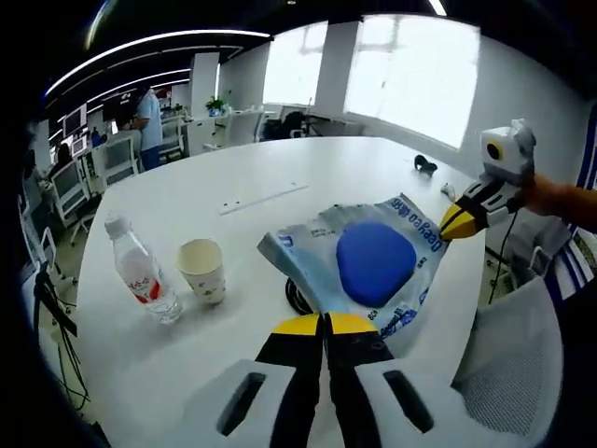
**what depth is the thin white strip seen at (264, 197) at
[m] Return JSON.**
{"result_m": 0.526}

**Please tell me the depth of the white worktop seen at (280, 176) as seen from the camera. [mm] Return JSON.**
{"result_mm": 648}

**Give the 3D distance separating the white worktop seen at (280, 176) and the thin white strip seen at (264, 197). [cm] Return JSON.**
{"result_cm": 15.3}

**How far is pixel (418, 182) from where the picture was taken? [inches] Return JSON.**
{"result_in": 32.7}

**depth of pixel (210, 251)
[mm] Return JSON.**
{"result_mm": 255}

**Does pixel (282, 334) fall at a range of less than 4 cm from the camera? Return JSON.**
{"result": false}

